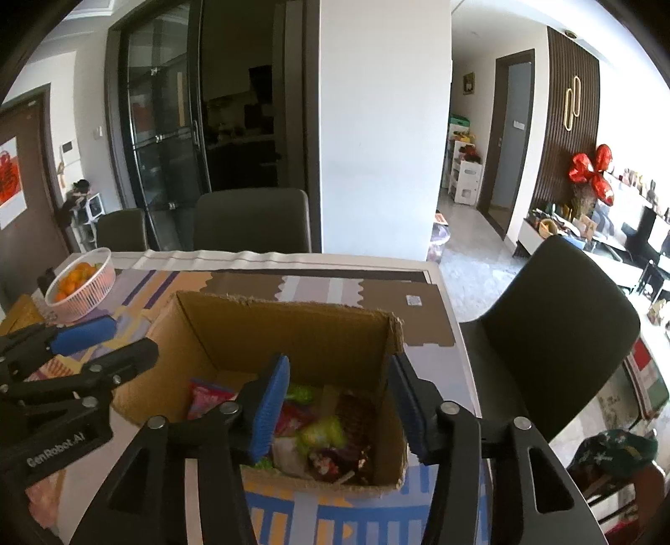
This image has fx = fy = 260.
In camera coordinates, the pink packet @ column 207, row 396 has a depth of 25 cm.
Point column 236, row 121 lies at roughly 276 cm from the camera.
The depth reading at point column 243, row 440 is 6 cm.
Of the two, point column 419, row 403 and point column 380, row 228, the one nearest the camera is point column 419, row 403.
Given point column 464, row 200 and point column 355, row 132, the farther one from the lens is point column 464, row 200.
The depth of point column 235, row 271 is 54 cm.
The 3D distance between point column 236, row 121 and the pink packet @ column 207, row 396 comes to 367 cm.
